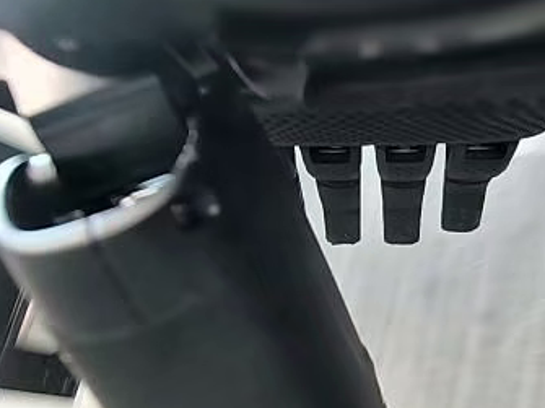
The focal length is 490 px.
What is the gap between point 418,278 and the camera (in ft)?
2.842

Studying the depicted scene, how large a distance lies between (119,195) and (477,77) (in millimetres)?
45

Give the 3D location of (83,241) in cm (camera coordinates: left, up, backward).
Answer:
(1.8, -0.4, -5.4)

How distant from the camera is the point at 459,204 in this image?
15.0cm

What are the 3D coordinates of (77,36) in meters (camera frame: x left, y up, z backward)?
(0.019, 0.016, -0.058)

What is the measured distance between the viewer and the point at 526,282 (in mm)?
702

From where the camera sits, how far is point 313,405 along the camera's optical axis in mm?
62

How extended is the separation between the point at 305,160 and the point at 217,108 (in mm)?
58

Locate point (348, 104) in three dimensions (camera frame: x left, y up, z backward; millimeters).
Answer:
(-10, 13, -66)

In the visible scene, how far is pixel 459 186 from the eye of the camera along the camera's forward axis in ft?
0.467

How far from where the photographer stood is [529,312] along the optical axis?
0.676m

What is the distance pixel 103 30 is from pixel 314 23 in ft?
0.070

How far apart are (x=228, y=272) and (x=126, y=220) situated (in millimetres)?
12

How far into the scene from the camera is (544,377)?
0.616 meters

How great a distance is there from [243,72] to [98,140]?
1.8cm

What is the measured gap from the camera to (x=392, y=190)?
0.145 m

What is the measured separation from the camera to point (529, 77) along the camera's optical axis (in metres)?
0.056

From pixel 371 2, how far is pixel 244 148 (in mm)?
21
